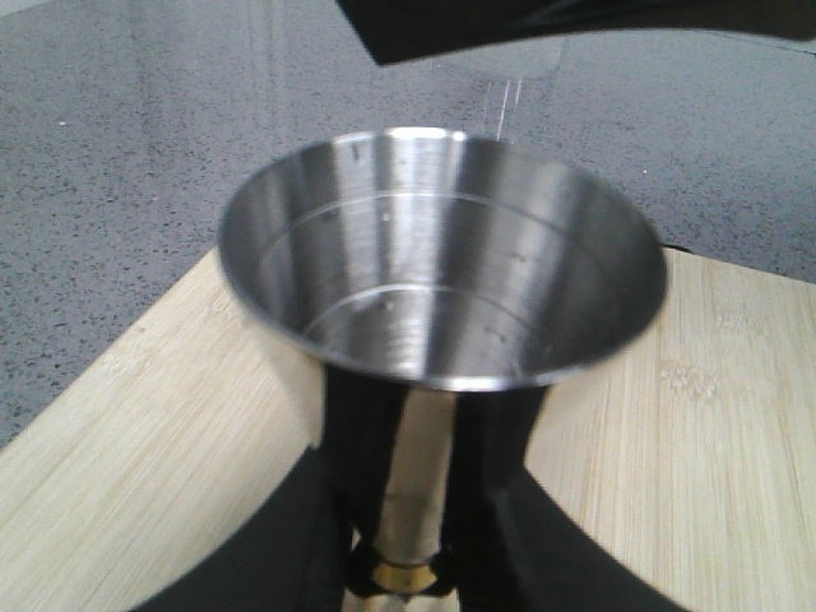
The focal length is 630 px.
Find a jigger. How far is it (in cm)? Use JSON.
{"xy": [446, 273], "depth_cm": 10.9}
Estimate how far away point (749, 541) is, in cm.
17.5
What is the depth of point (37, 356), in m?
0.227
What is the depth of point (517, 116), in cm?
43.7
